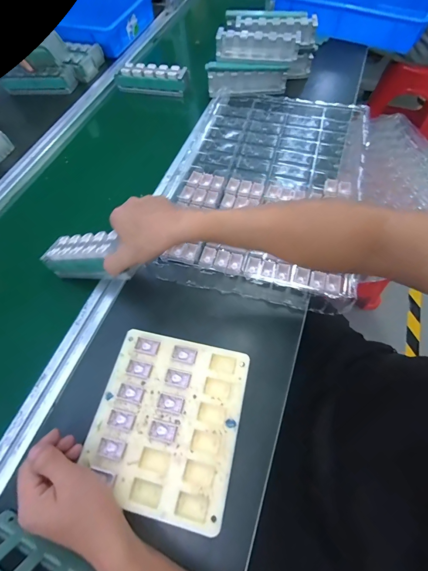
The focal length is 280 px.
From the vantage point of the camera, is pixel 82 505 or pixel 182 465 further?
pixel 182 465

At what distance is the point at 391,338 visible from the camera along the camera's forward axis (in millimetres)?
1095

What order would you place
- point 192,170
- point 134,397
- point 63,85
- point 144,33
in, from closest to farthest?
point 134,397 → point 192,170 → point 63,85 → point 144,33

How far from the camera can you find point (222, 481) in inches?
12.42

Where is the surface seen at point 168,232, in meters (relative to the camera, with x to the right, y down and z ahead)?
(-0.051, -0.058, 0.302)

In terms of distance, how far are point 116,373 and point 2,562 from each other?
20.3 centimetres

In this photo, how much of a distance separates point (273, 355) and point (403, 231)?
24.6 centimetres

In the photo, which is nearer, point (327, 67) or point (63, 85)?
point (63, 85)

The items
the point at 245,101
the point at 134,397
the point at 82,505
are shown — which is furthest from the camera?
the point at 245,101

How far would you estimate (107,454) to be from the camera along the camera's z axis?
331 millimetres

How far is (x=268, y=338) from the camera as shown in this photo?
1.401 feet

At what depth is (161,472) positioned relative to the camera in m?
0.324

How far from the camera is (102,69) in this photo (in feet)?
2.670

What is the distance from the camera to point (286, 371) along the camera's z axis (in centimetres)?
40.9

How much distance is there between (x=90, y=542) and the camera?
26.5cm

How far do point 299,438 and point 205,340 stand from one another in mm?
189

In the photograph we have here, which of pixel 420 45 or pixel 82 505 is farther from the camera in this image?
pixel 420 45

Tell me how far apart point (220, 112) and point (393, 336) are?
1025mm

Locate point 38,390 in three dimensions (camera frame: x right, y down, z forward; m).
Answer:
(-0.248, 0.149, 0.389)

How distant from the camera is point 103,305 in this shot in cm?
45.2

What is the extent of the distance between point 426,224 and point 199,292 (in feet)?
1.001

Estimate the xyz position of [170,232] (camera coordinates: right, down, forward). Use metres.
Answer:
(-0.047, -0.058, 0.301)

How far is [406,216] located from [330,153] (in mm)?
397
